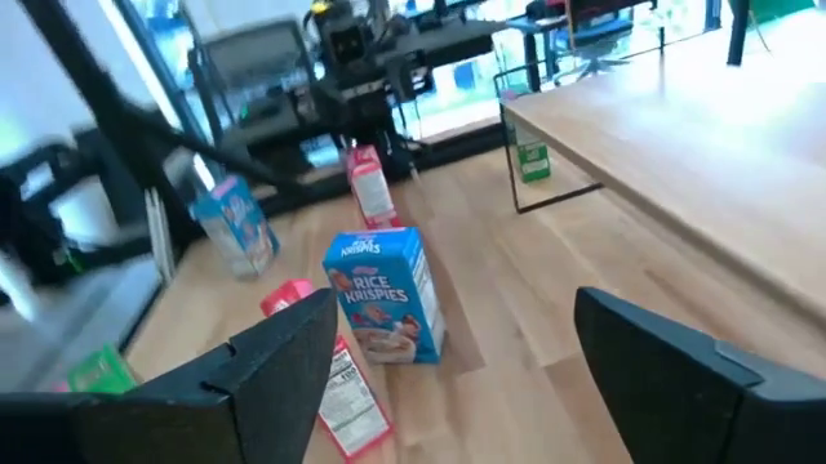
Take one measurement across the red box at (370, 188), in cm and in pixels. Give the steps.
Physical size: about 4.0 cm
Edge pixels: (354, 194), (386, 183)
Size in pixels = sqrt((386 - 354)^2 + (194 - 183)^2) = 34 px
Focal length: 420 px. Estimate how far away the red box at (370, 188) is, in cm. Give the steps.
Distance from the camera = focal length * physical size / size in pixels = 420 * 4.0 / 34 = 49.4 cm
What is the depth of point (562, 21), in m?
2.191
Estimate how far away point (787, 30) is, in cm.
308.2
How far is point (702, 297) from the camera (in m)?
0.365
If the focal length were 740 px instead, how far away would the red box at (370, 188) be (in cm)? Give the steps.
Distance from the camera = focal length * physical size / size in pixels = 740 * 4.0 / 34 = 87.1 cm
